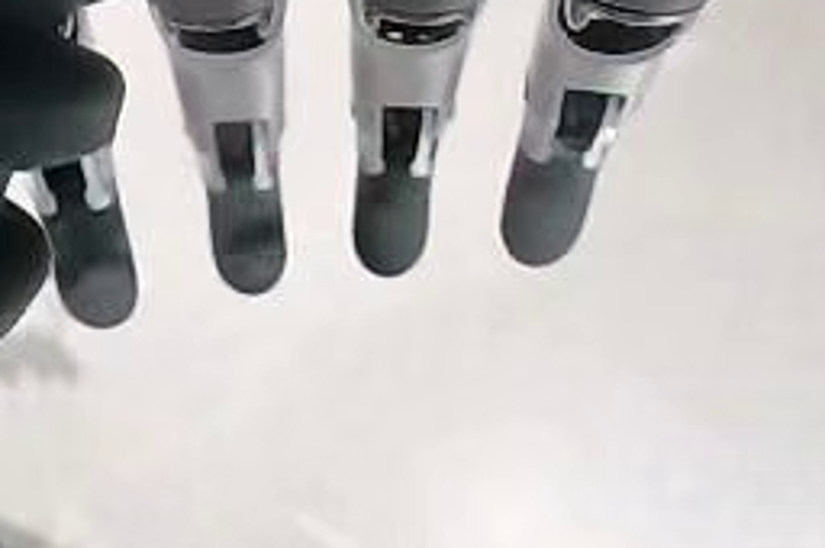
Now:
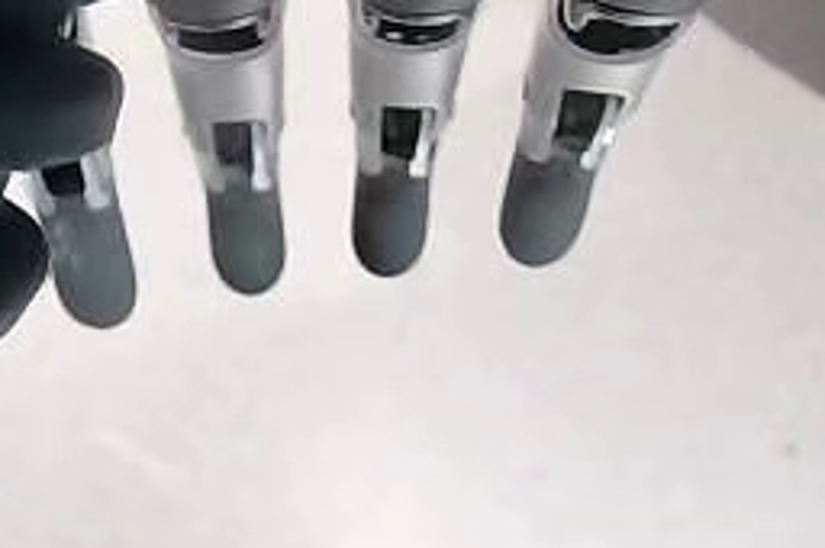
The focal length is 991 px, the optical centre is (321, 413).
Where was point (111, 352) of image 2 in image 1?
[253, 398]
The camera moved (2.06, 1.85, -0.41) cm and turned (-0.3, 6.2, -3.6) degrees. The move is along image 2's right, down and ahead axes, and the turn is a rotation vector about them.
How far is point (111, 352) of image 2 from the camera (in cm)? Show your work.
In image 1: (253, 398)
Lens distortion: small
Without the rotation = (253, 398) rotated by (0.3, -6.2, 3.6) degrees = (145, 385)
Shift in x = 145 − 111 = 34 px
Pixels from centre = 145 − 321 = -176 px
Depth = (focal length × move right − pixels from centre × move ahead) / shift = (991 × 2.06 − (-176) × (-0.41)) / 34 = (2041.46 − 72.16) / 34 = 1969.3 / 34 = 57.9 cm
